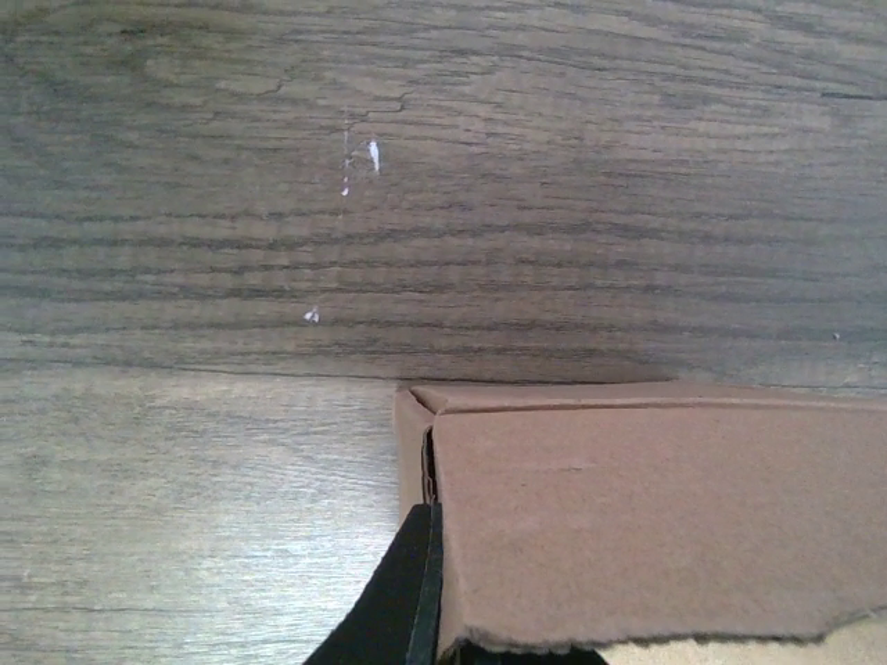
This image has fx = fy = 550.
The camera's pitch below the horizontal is 83°.
